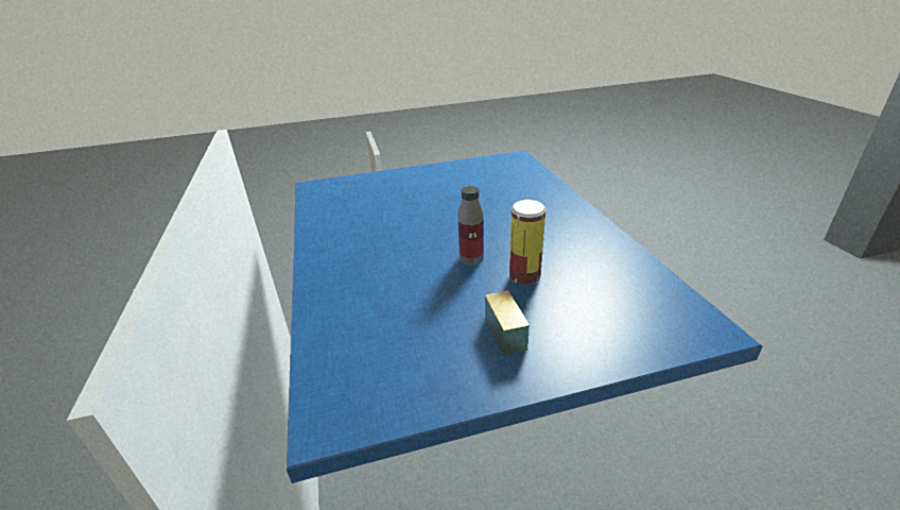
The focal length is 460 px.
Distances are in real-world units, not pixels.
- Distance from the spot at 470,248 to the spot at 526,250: 5 inches
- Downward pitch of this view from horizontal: 33°
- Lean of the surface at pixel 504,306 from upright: 90°
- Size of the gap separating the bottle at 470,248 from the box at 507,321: 6 inches
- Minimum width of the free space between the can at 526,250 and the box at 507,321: 3 inches
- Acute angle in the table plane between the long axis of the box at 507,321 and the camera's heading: 13°
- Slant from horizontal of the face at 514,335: 90°
